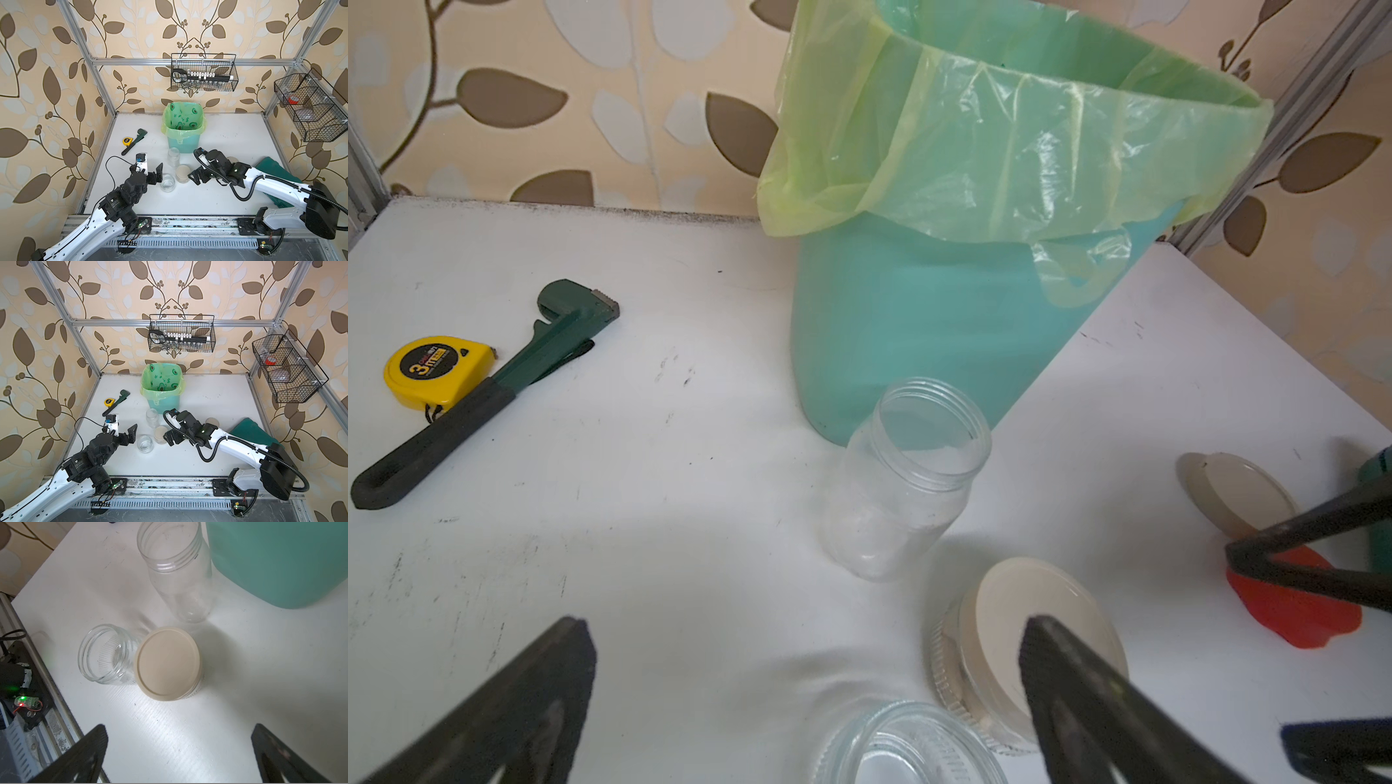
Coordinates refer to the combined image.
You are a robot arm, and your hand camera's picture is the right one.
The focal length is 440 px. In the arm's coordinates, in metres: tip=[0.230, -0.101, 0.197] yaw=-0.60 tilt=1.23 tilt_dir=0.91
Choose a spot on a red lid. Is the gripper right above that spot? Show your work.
Red lid: pixel (1294, 612)
Spot straight below the gripper: (741, 752)
Gap right in the image ≈ 0.381 m
Gap up in the image ≈ 0.077 m
Image right, in the arm's axes = (cos(yaw), sin(yaw)) = (cos(-0.60), sin(-0.60)) = (0.825, -0.565)
Image up, in the arm's axes = (-sin(yaw), cos(yaw)) = (0.565, 0.825)
Move = gap right × image right + gap up × image up = 0.381 × (0.825, -0.565) + 0.077 × (0.565, 0.825) = (0.358, -0.152) m
Target = tip + move = (0.230, -0.101) + (0.358, -0.152) = (0.588, -0.253) m
Distance to move = √(0.358² + (-0.152)²) = 0.389 m
Lined up (within 0.02 m)? 0.389 ≥ 0.02, so no
